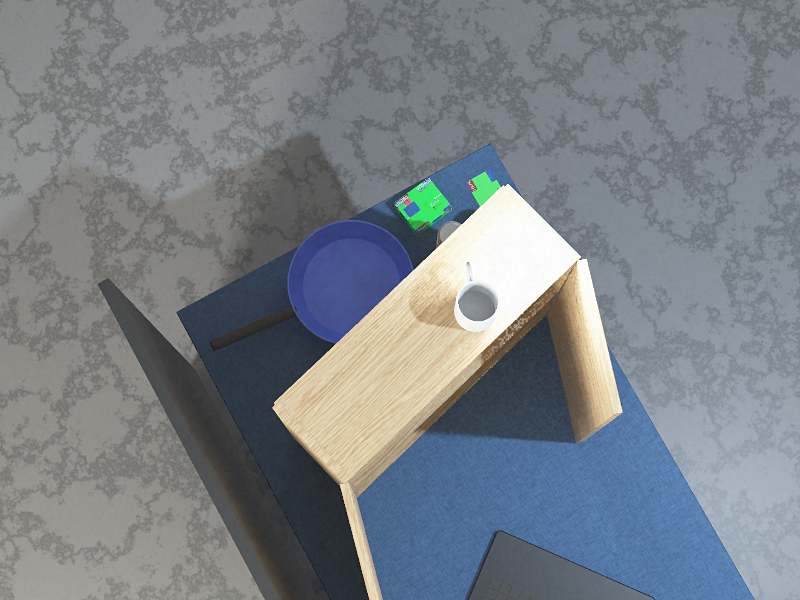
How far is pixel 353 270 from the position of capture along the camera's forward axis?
10.372ft

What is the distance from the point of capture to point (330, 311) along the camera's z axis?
3148 millimetres

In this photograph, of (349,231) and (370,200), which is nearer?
(349,231)

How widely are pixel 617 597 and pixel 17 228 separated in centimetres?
173.6

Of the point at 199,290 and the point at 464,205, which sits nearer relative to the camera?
the point at 464,205

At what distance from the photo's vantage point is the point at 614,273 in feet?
12.88

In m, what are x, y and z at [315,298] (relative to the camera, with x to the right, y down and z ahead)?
(-0.161, -0.003, 3.152)

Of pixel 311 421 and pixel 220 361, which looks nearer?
pixel 311 421

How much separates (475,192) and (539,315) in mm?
269

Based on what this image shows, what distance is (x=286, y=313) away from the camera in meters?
3.10

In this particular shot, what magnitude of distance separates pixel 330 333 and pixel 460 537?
0.45m

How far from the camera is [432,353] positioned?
2581mm

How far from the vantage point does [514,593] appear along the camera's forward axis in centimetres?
305.2

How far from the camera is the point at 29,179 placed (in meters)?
3.96

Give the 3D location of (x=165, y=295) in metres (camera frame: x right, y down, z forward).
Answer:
(-0.553, -0.011, 3.914)

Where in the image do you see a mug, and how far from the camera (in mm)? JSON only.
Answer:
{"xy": [476, 303], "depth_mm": 2590}

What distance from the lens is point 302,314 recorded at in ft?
10.23

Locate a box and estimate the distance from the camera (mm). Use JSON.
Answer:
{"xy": [422, 206], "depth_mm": 3158}

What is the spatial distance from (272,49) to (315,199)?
1.270 feet
